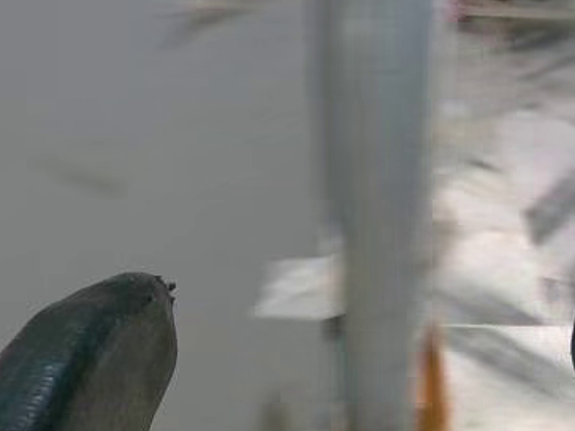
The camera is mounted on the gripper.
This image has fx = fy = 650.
Need to know if the surface at column 103, row 49 is further from the camera than the surface at column 129, row 325. True or false?
Answer:
True
In the actual world, the surface at column 186, row 68 is how far from the surface at column 342, row 206? Round it. Reply in plain English.
Answer:
Straight-line distance, the surface at column 186, row 68 to the surface at column 342, row 206: 0.08 metres.
In this image, which is closer: the surface at column 86, row 38 or the surface at column 342, row 206? Use a full sentence.
Answer:
Of the surface at column 86, row 38 and the surface at column 342, row 206, the camera is closer to the surface at column 86, row 38.
How far back from the lens is the surface at column 186, row 68? Round it. Use a full sentence.
Answer:
From the viewpoint of this photo, the surface at column 186, row 68 is 0.22 metres away.
The surface at column 76, row 423: more than 0.03 metres from the lens or not? True or false?
Answer:
True
Depth of the surface at column 125, row 216 from the viewer? Round it. Use a full sentence.
Answer:
Seen from the camera, the surface at column 125, row 216 lies at a depth of 0.26 metres.
Say how far the surface at column 76, row 423 is from the surface at column 125, row 216. Round it. Use a full sentence.
Answer:
The 3D distance between the surface at column 76, row 423 and the surface at column 125, row 216 comes to 0.20 metres.
How distant is the surface at column 129, row 325 from the surface at column 103, row 49? Round it. Use a full sentence.
Answer:
The direct distance between the surface at column 103, row 49 and the surface at column 129, row 325 works out to 0.16 metres.
